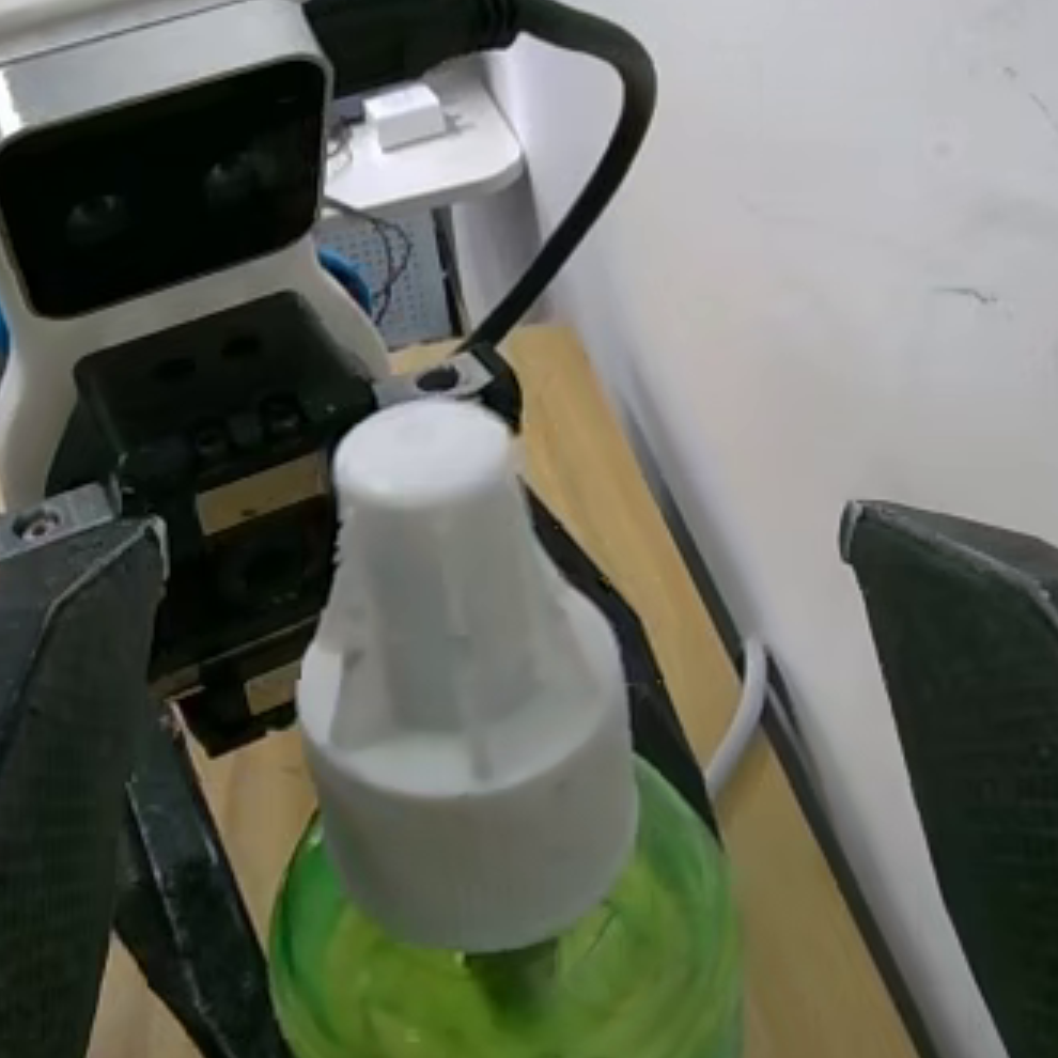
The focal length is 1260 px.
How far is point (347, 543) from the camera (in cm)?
9.7
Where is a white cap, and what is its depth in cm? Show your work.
Position in the image: (463, 719)
Opposite edges: (419, 401), (497, 950)
Size in the image = √((497 − 419)² + (950 − 401)²) = 555 px
Physical size ≈ 4.8 cm
Depth = focal length × physical size / size in the image = 1260 × 4.8 / 555 = 10.9 cm
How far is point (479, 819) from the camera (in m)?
0.100
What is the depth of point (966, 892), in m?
0.089
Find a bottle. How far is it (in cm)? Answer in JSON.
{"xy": [508, 928], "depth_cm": 10.7}
